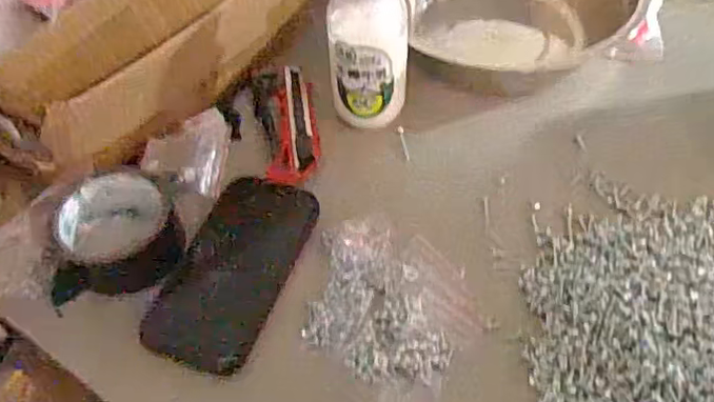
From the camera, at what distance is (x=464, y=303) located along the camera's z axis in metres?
0.452

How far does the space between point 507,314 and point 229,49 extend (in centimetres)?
32.5

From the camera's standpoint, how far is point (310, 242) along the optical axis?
495 millimetres

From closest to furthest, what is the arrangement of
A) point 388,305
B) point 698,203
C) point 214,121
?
1. point 388,305
2. point 698,203
3. point 214,121

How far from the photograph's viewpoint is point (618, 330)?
0.405 m

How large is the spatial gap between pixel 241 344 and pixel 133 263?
0.108 meters

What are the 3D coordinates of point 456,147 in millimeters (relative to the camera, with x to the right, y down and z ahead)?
(90, -48, 565)

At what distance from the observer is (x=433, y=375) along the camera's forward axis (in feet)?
1.379

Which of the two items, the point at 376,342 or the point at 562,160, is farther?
the point at 562,160

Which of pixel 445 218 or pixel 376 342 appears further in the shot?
pixel 445 218

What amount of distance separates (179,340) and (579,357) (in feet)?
0.910

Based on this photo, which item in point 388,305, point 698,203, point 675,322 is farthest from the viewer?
point 698,203

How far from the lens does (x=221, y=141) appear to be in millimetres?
554

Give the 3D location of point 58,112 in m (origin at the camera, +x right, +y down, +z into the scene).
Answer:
(-0.216, -0.064, 0.451)

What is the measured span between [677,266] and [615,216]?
0.238 ft

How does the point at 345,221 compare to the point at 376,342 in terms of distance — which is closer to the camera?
the point at 376,342

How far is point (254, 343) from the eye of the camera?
45.2cm

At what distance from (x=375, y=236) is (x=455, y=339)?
0.101 m

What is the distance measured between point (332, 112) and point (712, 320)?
348 millimetres

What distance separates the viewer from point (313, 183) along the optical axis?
52.9cm

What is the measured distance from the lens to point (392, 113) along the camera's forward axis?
1.840ft

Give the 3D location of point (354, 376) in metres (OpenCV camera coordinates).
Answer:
(-0.002, 0.119, 0.425)

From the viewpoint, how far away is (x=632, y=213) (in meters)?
0.496
